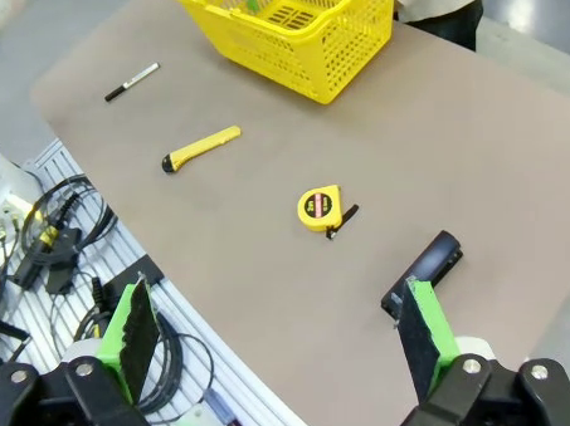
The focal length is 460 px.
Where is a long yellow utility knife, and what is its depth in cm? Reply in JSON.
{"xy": [176, 158], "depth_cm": 74.7}
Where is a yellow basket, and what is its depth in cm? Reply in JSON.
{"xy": [311, 30], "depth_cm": 56.7}
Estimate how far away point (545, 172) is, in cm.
55.4
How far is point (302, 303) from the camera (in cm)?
56.1
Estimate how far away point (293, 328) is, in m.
0.544
